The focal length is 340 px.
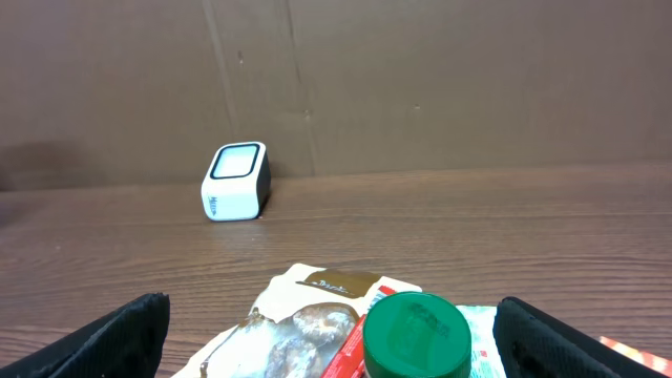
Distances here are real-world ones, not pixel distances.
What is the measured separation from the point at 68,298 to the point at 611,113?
2.643 ft

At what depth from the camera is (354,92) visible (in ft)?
1.91

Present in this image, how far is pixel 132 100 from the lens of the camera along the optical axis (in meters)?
0.66

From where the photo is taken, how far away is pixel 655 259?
0.35 m

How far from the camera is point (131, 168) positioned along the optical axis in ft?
2.41

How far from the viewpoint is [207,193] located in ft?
1.71

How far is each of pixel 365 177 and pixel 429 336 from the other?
16.99 inches

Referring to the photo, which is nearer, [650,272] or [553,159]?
[650,272]

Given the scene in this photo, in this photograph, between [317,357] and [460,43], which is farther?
[460,43]

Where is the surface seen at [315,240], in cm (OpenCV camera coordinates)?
(-2.3, 7.1, 45.7)

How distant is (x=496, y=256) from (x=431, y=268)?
0.250 feet

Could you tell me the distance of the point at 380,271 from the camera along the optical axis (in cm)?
38.5

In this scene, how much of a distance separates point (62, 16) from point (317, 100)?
1.616 feet

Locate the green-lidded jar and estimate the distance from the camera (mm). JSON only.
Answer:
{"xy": [417, 336], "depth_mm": 203}

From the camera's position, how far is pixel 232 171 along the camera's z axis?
1.773ft

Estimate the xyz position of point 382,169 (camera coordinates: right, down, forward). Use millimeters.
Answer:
(92, -34, 631)

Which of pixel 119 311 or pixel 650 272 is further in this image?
pixel 650 272

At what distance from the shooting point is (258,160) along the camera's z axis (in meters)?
0.55
